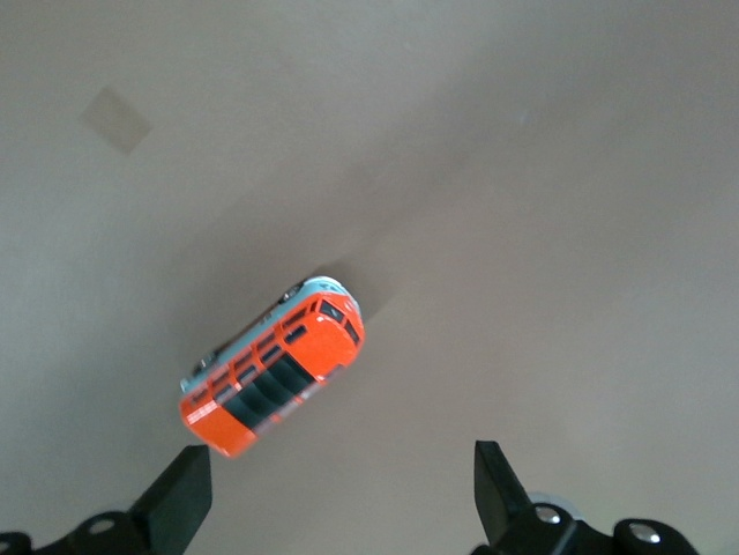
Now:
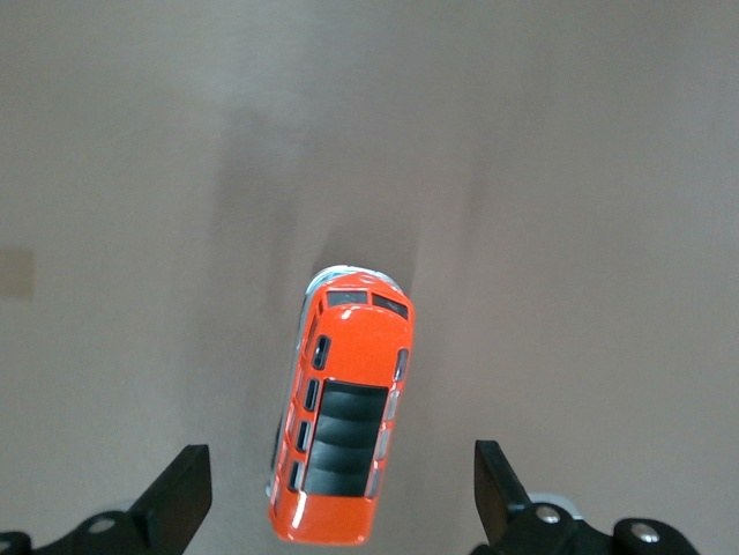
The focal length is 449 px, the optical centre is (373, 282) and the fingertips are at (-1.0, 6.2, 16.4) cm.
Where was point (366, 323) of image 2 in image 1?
[333, 336]
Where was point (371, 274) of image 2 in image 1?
[351, 302]
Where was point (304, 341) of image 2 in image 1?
[286, 317]
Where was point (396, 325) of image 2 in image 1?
[347, 348]
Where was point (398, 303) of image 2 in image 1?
[357, 335]
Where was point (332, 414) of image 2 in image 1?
[274, 373]
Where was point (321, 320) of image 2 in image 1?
[308, 315]
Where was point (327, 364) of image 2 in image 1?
[294, 344]
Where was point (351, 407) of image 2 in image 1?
[287, 377]
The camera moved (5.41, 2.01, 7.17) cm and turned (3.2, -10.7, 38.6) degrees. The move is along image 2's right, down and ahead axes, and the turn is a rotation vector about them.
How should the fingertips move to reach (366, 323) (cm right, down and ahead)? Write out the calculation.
Match in image 1: (333, 336)
Lens distortion: small
Corrected for the turn = (333, 336) rotated by (-3.2, 10.7, -38.6) degrees = (462, 346)
Parallax in x = 462 - 366 = 96 px
Pixels from centre = 462 - 373 = 89 px
Depth = (focal length · move right - pixels from centre · move ahead) / parallax = (449 · 5.41 - 89 · 7.17) / 96 = (2429.09 - 638.13) / 96 = 1790.96 / 96 = 18.7 cm
Right of the camera = (x - centre x) · depth / focal length = (366 - 373) · 18.7 / 449 = -0.3 cm
Down from the camera = (y - centre y) · depth / focal length = (323 - 282) · 18.7 / 449 = 1.7 cm
Offset = (right, down, depth) - fingertips = (-0.3, 1.7, 18.7) - (-1.0, 6.2, 16.4) = (0.7, -4.5, 2.3) cm
Between the fingers? no
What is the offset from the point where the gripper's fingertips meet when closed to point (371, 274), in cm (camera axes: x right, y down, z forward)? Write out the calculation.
Match in image 1: (351, 302)
Lens distortion: small
Corrected for the turn = (351, 302) rotated by (-3.2, 10.7, -38.6) degrees = (455, 308)
Parallax in x = 455 - 371 = 84 px
Pixels from centre = 455 - 373 = 82 px
Depth = (focal length · move right - pixels from centre · move ahead) / parallax = (449 · 5.41 - 82 · 7.17) / 84 = (2429.09 - 587.94) / 84 = 1841.15 / 84 = 21.9 cm
Right of the camera = (x - centre x) · depth / focal length = (371 - 373) · 21.9 / 449 = -0.1 cm
Down from the camera = (y - centre y) · depth / focal length = (274 - 282) · 21.9 / 449 = -0.4 cm
Offset = (right, down, depth) - fingertips = (-0.1, -0.4, 21.9) - (-1.0, 6.2, 16.4) = (0.9, -6.6, 5.5) cm
Between the fingers? no
